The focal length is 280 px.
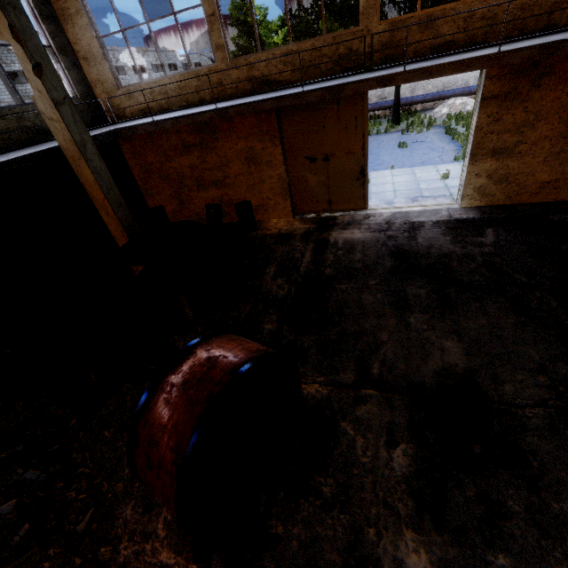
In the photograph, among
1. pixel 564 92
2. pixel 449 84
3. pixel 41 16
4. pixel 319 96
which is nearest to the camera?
pixel 319 96

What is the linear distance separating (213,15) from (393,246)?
7.99 m

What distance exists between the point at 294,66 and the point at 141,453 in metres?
9.49

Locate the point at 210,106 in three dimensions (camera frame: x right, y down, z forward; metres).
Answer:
(-2.10, -5.10, 8.13)

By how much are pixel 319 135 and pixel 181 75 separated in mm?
4614

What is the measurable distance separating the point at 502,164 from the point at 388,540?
958 cm

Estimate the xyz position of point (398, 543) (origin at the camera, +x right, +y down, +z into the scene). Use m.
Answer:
(1.29, 2.93, 3.21)

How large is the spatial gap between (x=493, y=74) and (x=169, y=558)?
11.4 meters

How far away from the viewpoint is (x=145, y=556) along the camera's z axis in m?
3.52

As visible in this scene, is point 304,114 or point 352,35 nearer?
point 352,35

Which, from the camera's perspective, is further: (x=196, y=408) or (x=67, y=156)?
(x=67, y=156)

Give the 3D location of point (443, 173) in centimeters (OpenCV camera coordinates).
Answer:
(680, -472, 1212)

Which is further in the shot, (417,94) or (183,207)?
(417,94)

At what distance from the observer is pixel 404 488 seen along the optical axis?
3.60 meters

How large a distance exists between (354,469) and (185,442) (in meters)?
2.47

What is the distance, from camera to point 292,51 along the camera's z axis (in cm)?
776

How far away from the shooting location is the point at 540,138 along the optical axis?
7.66 metres

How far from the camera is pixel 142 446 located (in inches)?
114

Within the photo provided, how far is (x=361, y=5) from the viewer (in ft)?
22.9

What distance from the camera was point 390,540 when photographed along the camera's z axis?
324 cm

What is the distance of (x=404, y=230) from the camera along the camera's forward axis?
866cm

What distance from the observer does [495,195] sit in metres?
8.74

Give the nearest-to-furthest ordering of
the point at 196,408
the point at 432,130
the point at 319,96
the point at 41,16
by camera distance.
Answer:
the point at 196,408 < the point at 319,96 < the point at 41,16 < the point at 432,130
